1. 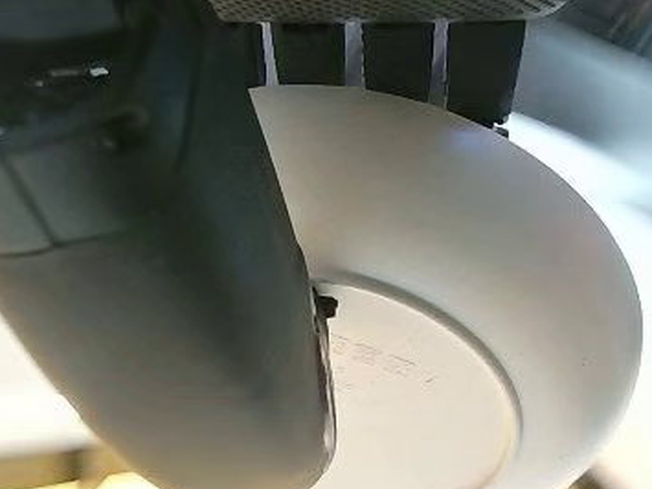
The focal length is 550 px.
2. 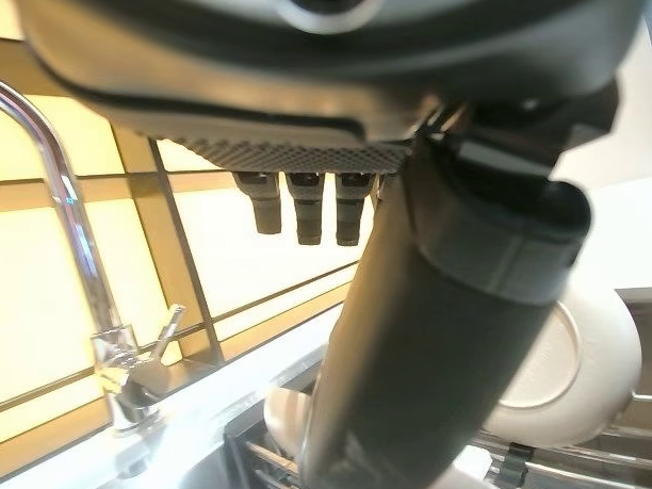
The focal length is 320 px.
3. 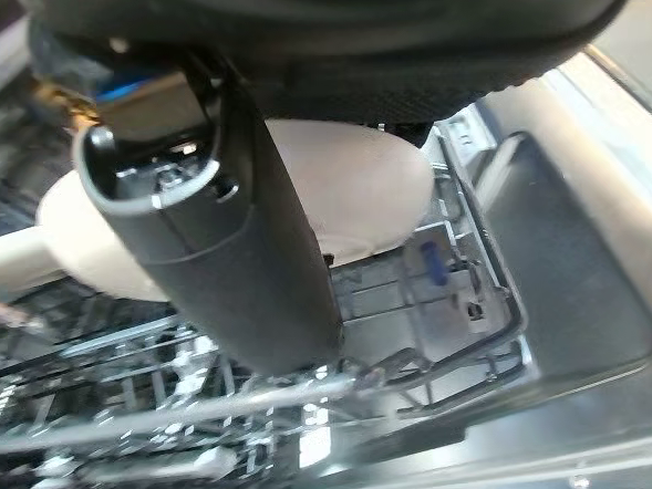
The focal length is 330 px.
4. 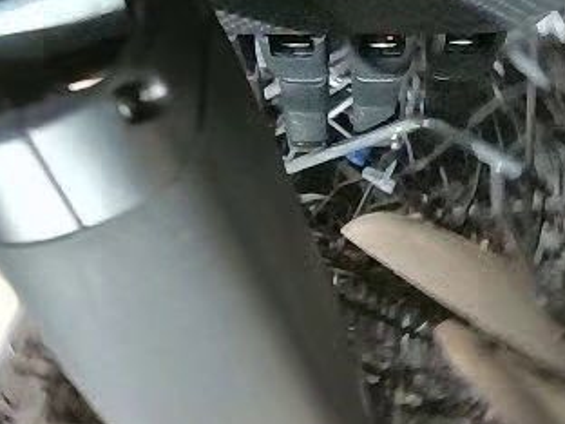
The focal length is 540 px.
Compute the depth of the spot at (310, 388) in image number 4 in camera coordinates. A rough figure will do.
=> 3in
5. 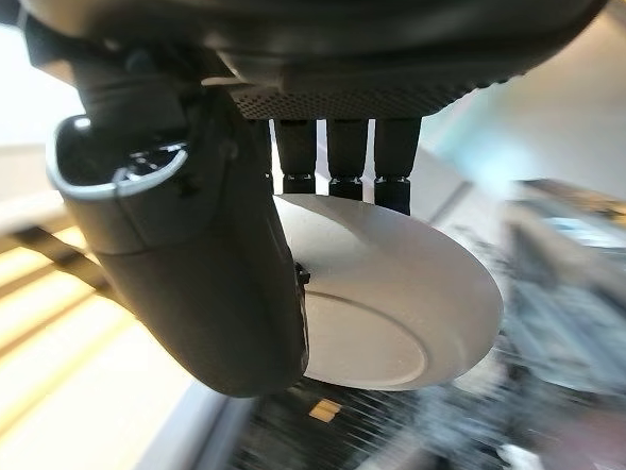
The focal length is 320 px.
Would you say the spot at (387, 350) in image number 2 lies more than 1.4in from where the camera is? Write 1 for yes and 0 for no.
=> 1
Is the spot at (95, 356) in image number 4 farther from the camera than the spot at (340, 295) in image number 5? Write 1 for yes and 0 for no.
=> 0
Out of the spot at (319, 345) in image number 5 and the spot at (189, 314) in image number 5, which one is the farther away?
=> the spot at (319, 345) in image number 5
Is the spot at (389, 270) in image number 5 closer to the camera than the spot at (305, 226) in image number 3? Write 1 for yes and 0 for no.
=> 0
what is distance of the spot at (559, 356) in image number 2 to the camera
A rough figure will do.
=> 11in
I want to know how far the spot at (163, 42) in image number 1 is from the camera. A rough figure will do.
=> 2in
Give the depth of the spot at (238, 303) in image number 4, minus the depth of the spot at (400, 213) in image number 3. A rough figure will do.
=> -2in
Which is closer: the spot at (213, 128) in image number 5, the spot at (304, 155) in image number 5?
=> the spot at (213, 128) in image number 5
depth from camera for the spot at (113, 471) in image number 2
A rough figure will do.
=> 11in
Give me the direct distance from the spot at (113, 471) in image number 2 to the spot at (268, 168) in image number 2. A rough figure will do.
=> 13in
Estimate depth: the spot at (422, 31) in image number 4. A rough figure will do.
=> 3in
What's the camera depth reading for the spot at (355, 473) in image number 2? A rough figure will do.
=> 3in
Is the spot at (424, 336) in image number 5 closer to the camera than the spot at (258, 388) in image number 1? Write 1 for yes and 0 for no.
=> 0
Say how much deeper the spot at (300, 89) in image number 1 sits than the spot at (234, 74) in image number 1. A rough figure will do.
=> 2in
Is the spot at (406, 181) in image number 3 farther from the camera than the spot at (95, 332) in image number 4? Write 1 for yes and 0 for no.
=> 1
